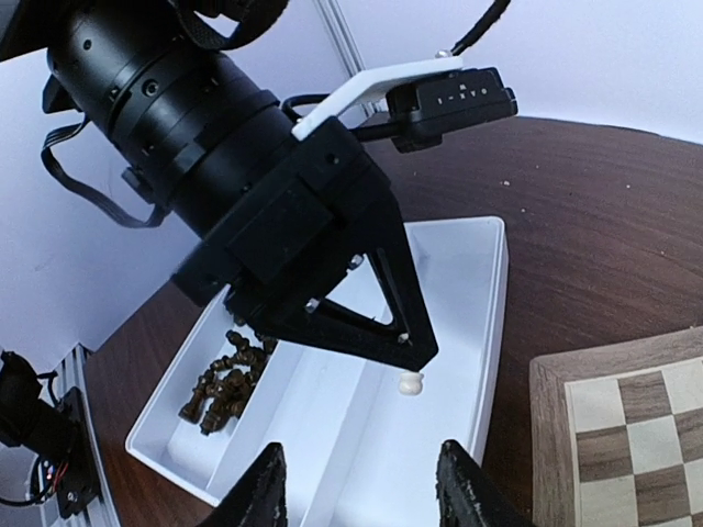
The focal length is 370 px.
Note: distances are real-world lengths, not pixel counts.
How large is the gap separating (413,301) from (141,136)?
0.116 metres

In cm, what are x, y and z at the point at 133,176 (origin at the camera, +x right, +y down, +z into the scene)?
(-8.4, -3.2, 12.1)

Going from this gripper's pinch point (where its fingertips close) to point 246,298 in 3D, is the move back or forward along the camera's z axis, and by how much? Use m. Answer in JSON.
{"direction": "forward", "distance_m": 0.024}

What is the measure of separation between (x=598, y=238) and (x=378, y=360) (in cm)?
25.5

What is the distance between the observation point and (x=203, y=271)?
93 mm

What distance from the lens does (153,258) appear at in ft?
1.810

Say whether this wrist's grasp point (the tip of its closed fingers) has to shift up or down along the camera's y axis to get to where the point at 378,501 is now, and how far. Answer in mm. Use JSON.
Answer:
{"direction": "down", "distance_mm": 96}

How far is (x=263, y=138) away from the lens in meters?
0.115

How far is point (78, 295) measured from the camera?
47.8cm

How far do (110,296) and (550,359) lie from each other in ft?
1.996

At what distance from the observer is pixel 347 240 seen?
12.0 cm

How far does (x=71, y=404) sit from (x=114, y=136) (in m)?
0.461

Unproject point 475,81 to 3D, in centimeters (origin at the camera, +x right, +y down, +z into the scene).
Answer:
(4.7, -7.0, 13.1)

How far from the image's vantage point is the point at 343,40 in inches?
25.75

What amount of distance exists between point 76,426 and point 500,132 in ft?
2.212

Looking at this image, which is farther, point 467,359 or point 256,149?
point 467,359

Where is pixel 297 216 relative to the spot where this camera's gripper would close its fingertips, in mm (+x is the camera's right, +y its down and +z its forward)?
(-17, -66, 4)

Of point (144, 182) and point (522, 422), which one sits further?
point (522, 422)

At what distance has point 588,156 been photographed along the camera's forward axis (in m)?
0.370

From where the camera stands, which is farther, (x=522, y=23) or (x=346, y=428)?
(x=522, y=23)

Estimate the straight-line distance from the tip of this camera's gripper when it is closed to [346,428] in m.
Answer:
0.144

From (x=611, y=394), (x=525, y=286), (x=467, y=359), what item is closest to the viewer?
(x=611, y=394)

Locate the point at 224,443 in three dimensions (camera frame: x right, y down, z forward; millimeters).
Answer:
(-108, 149, 268)

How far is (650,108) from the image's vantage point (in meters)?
0.355

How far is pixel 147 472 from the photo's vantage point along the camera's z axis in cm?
27.2

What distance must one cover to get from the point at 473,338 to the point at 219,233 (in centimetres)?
22.1

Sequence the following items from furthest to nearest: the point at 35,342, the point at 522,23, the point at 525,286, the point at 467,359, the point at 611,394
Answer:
the point at 35,342
the point at 522,23
the point at 525,286
the point at 467,359
the point at 611,394
